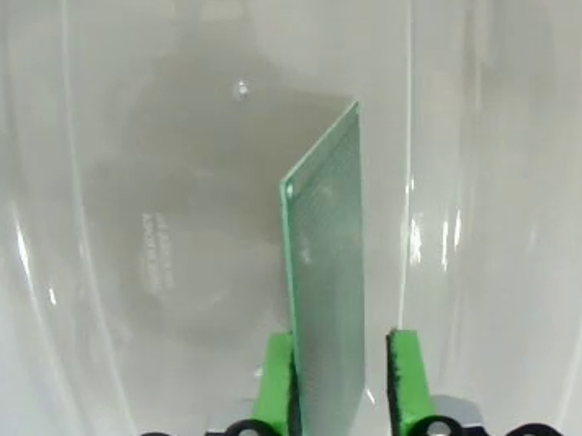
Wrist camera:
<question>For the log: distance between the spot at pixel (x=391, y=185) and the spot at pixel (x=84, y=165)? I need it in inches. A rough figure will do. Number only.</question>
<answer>4</answer>
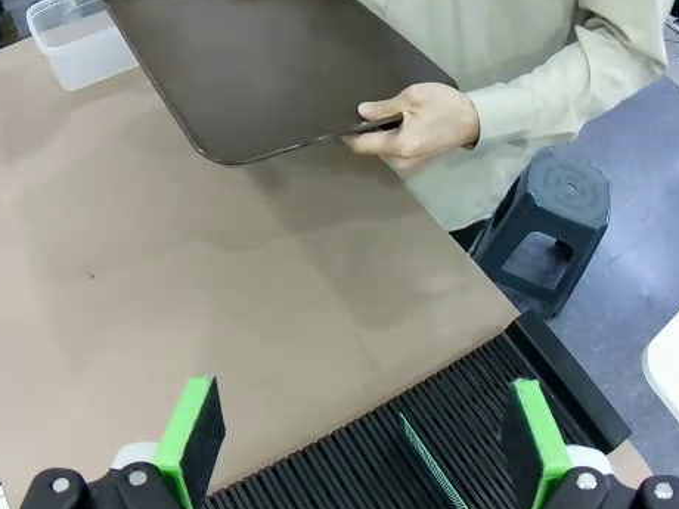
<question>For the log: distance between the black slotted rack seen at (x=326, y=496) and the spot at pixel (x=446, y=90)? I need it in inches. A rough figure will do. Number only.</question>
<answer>16</answer>
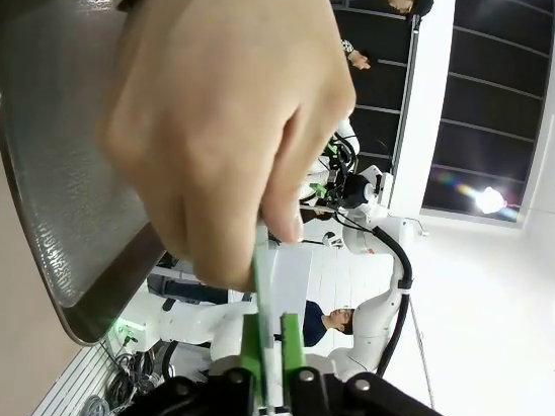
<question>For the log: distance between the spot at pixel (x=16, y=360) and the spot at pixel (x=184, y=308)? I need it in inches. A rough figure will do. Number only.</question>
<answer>22</answer>
